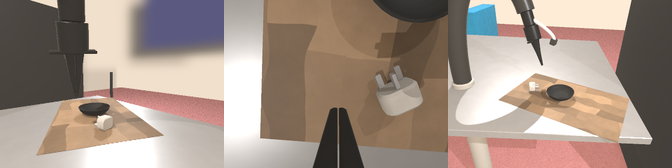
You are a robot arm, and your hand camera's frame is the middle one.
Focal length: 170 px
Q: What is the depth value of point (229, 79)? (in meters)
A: That's 0.190 m.
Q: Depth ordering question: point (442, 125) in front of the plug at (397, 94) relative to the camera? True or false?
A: false
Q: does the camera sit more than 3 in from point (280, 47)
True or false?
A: true
